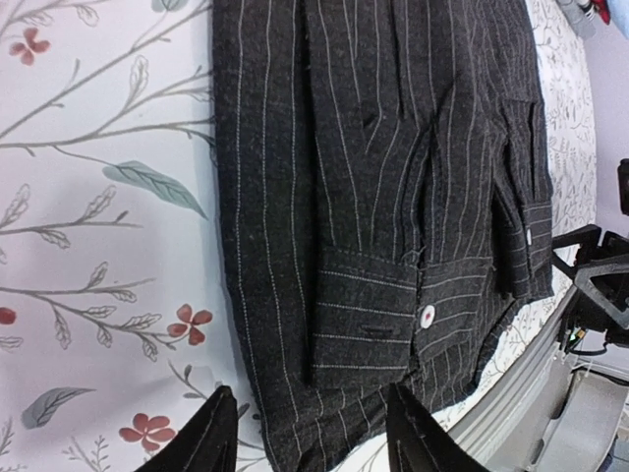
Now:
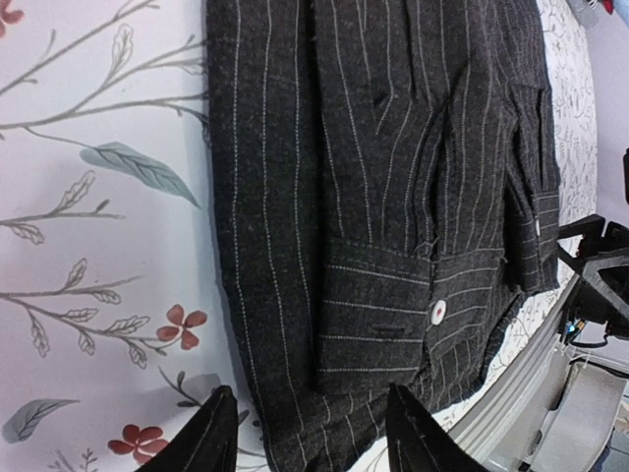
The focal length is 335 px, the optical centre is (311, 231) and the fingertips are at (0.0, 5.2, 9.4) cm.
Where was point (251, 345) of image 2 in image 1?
[251, 341]
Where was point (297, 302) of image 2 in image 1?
[293, 303]
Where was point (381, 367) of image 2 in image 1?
[371, 365]
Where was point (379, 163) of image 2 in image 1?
[369, 179]
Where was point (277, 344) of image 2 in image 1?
[275, 341]
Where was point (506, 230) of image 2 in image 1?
[495, 240]
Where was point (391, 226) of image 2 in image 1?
[380, 236]
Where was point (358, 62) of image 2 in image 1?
[349, 87]
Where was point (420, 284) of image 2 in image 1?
[407, 289]
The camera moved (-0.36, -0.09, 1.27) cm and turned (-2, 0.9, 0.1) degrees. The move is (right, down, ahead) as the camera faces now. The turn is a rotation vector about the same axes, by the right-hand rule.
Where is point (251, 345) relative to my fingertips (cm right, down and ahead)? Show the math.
Same point in image 1: (251, 341)
Lens distortion: small
Without the rotation = (251, 341) rotated by (2, -0.9, -0.1) degrees = (246, 329)
Shift in y = 329 - 345 = -16 px
Pixels from centre = 329 - 231 = 98 px
Depth = (focal length * move down - pixels from centre * move ahead) / shift = (335 * (-0.09) - 98 * 1.27) / (-16) = (-30.15 - 124.46) / (-16) = -154.61 / (-16) = 9.7 cm
Right of the camera = (x - centre x) * depth / focal length = (251 - 311) * 9.7 / 335 = -1.7 cm
Down from the camera = (y - centre y) * depth / focal length = (345 - 231) * 9.7 / 335 = 3.3 cm
From the fingertips = (right, down, depth) - fingertips = (-1.7, 3.3, 9.7) - (0.0, 5.2, 9.4) = (-1.7, -1.9, 0.3) cm
Between the fingers? maybe
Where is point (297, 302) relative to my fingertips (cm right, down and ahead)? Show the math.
Same point in image 1: (293, 303)
Lens distortion: small
Without the rotation = (293, 303) rotated by (2, -0.9, -0.1) degrees = (288, 291)
Shift in y = 291 - 302 = -11 px
Pixels from centre = 291 - 231 = 60 px
Depth = (focal length * move down - pixels from centre * move ahead) / shift = (335 * (-0.09) - 60 * 1.27) / (-11) = (-30.15 - 76.2) / (-11) = -106.35 / (-11) = 9.7 cm
Right of the camera = (x - centre x) * depth / focal length = (297 - 311) * 9.7 / 335 = -0.4 cm
Down from the camera = (y - centre y) * depth / focal length = (302 - 231) * 9.7 / 335 = 2.1 cm
From the fingertips = (right, down, depth) - fingertips = (-0.4, 2.1, 9.7) - (0.0, 5.2, 9.4) = (-0.4, -3.1, 0.3) cm
Between the fingers? no
